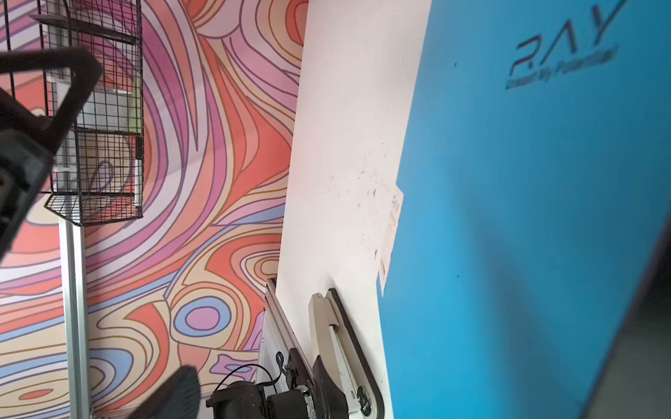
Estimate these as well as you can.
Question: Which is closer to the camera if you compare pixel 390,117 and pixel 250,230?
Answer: Pixel 390,117.

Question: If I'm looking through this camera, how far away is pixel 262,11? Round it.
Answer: 57 cm.

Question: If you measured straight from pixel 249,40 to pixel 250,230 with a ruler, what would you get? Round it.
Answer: 36 cm.

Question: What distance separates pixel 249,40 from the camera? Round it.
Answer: 58 cm.

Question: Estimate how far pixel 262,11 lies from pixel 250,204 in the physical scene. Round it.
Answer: 36 cm.

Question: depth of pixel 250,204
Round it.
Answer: 66 cm.

